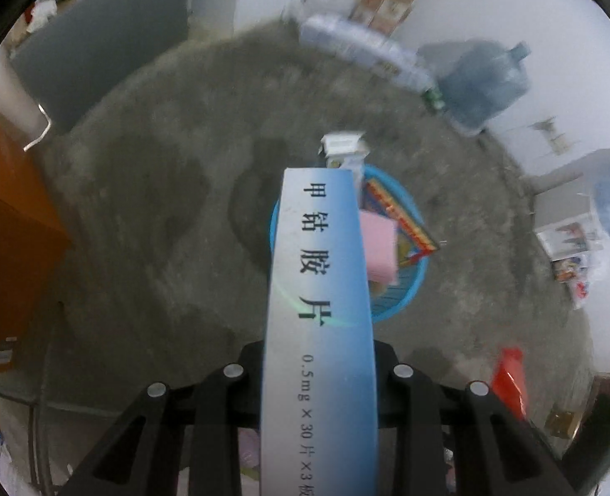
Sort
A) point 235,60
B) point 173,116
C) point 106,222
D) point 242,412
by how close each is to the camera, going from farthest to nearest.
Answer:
point 235,60 > point 173,116 > point 106,222 > point 242,412

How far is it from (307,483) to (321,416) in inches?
0.82

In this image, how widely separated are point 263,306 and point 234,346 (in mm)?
105

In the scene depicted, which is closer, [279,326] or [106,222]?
[279,326]

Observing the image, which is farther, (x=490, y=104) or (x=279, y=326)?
(x=490, y=104)

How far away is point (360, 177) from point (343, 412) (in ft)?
1.17

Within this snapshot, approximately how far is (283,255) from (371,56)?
0.96m

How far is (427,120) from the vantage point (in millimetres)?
772

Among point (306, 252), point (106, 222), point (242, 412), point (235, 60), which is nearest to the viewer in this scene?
point (242, 412)

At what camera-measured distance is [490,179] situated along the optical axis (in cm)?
80.2

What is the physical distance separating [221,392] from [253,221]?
0.51 meters

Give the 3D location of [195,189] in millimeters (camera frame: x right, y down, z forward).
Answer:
(-249, -135, 540)

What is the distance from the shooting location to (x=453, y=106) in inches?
29.82

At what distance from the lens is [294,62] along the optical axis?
69.5 cm

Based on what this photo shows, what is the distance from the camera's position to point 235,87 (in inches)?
24.52

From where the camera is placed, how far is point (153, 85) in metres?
0.57

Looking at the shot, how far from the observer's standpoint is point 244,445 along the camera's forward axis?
39.8 cm

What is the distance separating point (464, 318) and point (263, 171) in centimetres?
69.2

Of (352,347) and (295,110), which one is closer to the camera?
(352,347)

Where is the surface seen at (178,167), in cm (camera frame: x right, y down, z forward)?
(-30.0, -19.5, 54.1)

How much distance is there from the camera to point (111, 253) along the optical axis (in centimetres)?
46.3

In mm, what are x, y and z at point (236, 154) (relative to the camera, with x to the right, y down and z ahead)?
(-166, -226, 579)

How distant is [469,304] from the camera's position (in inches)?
25.74
